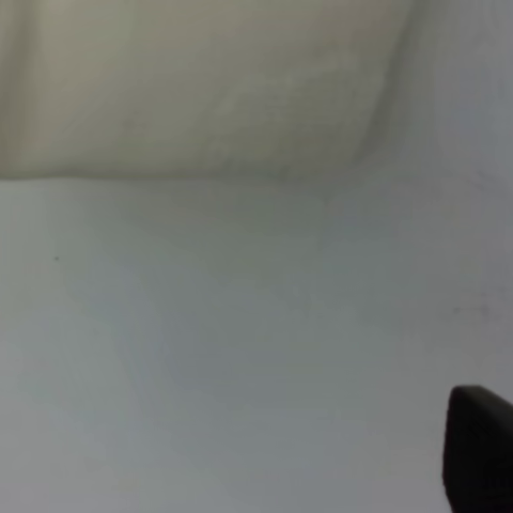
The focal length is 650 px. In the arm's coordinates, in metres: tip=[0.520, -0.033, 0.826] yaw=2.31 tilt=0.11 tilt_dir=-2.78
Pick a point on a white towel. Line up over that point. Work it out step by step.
White towel: at (11, 88)
Where the gripper would land: (178, 274)
Error right in the picture ≈ -0.036 m
Error up in the picture ≈ 0.057 m
Picture right, in the arm's axes = (cos(yaw), sin(yaw)) = (cos(2.31), sin(2.31)) = (-0.674, 0.739)
Picture up, in the arm's axes = (-sin(yaw), cos(yaw)) = (-0.739, -0.674)
Move = error right × picture right + error up × picture up = -0.036 × (-0.674, 0.739) + 0.057 × (-0.739, -0.674) = (-0.018, -0.065) m
Target = tip + move = (0.520, -0.033) + (-0.018, -0.065) = (0.502, -0.098) m
Distance to move = √((-0.018)² + (-0.065)²) = 0.067 m
Lined up already (within 0.02 m)? 0.067 ≥ 0.02, so no
